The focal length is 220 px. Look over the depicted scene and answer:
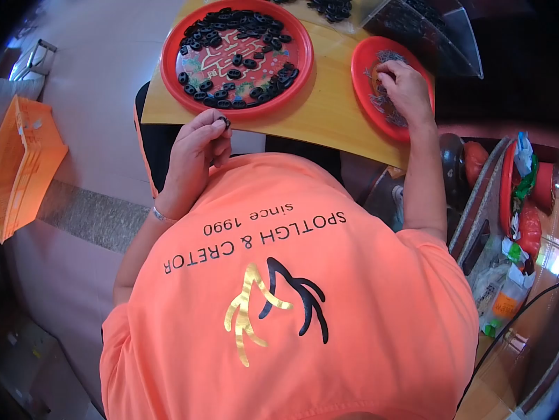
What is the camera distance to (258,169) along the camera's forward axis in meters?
0.276

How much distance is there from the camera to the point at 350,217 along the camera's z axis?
19.6 cm

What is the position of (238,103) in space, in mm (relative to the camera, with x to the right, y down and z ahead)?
(-64, -166, 302)

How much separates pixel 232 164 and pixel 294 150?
0.206 meters

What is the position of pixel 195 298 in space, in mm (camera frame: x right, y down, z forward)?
(-67, 69, 150)

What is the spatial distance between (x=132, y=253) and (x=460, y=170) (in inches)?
43.11

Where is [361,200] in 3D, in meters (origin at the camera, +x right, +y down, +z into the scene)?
(0.409, -0.052, 1.016)

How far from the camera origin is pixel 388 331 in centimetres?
12.6

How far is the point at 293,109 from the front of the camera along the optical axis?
0.328m

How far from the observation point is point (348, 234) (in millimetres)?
184

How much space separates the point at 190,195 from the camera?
24.5 centimetres

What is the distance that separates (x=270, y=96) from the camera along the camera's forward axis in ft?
1.010

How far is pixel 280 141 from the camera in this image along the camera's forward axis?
19.25 inches

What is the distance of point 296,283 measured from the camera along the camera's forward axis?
15.7cm
